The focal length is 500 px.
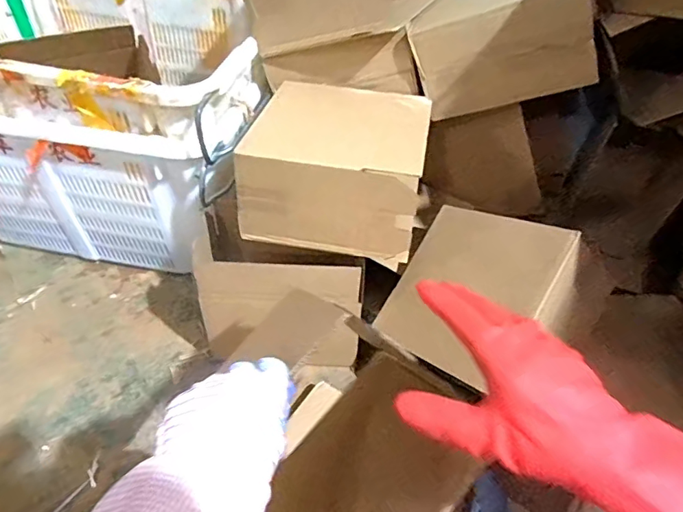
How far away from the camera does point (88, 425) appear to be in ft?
2.625

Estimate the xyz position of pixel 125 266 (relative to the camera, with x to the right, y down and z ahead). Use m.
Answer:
(-0.443, 0.022, 1.026)

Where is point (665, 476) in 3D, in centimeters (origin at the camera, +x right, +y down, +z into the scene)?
(17.4, 11.9, 27.3)

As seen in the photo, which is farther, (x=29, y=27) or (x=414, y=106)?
(x=29, y=27)

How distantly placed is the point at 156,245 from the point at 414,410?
29.86 inches

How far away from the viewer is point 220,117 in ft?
2.725

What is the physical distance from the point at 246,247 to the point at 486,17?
0.518 metres

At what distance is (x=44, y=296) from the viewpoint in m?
0.968

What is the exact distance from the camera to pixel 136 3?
3.358 ft

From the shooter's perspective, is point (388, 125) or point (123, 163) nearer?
point (388, 125)

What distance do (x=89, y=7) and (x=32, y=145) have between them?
0.427 meters

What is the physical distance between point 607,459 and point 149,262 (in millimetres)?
918

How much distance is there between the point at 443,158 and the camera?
0.984 metres

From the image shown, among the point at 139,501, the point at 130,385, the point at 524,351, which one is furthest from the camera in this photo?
the point at 130,385

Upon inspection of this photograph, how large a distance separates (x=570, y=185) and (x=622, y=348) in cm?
35.6

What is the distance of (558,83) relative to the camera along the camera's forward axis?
2.464 ft

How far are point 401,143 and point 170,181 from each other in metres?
0.388

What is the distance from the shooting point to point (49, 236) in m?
1.000

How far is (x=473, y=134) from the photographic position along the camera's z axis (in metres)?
0.917

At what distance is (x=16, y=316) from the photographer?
928 millimetres

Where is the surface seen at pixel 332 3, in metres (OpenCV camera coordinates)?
(-0.013, -0.371, 0.737)

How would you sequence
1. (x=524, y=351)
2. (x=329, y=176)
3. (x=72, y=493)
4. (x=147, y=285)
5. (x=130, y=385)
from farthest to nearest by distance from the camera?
(x=147, y=285) → (x=130, y=385) → (x=72, y=493) → (x=329, y=176) → (x=524, y=351)

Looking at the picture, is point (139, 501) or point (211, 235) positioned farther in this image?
point (211, 235)
